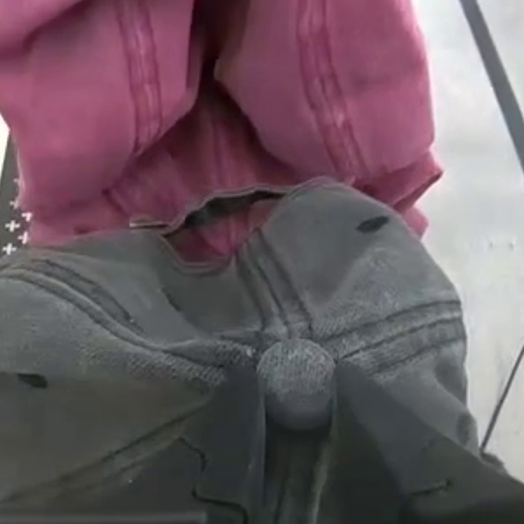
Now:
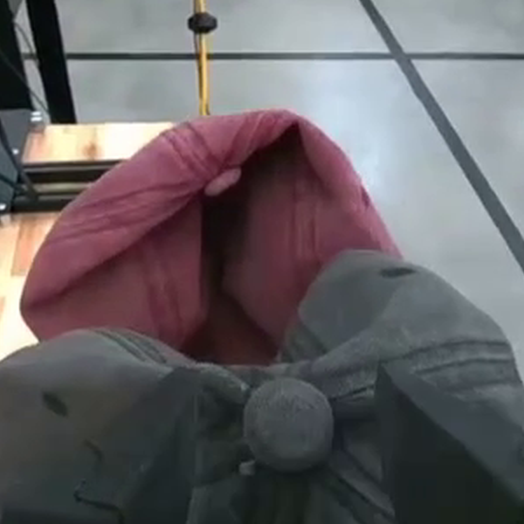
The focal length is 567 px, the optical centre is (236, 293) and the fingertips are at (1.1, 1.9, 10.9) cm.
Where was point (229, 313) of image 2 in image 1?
[220, 101]
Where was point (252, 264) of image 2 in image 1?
[256, 60]
